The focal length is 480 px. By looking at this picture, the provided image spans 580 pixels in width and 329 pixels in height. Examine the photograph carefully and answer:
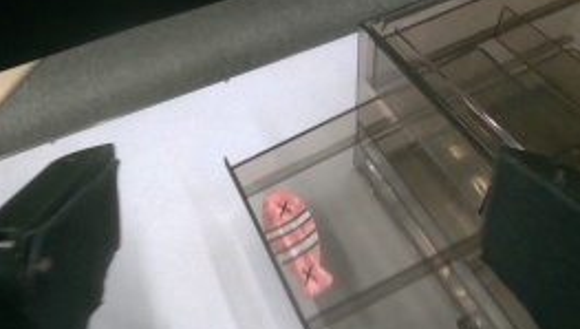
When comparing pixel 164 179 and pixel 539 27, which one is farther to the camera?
pixel 164 179

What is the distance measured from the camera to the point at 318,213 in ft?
0.873

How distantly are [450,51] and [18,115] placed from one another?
1.293 m

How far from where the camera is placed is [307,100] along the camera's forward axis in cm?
32.0

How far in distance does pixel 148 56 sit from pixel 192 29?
0.154m

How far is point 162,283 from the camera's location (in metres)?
0.249

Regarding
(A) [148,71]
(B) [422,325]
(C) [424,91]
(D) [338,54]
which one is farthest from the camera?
(A) [148,71]

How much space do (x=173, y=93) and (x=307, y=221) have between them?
1.077 m

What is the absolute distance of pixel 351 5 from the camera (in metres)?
1.376

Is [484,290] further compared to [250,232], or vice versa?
[250,232]

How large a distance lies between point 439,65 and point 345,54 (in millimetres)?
127

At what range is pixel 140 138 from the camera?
1.013ft

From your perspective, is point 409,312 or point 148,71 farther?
point 148,71

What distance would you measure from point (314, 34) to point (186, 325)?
3.868 feet

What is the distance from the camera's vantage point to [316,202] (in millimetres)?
270

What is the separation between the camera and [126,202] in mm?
281

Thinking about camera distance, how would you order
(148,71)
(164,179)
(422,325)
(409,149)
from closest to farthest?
(409,149) → (422,325) → (164,179) → (148,71)

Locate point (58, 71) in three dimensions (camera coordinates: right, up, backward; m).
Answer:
(-0.666, 0.266, -1.322)

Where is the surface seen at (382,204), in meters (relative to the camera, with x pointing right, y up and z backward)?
(0.049, -0.021, -0.261)

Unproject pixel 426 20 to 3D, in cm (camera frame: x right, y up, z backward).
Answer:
(5.6, 5.9, -20.0)

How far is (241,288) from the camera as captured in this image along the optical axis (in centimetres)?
24.5

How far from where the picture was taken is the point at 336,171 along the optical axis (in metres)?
0.276

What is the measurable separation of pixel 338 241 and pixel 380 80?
92 millimetres
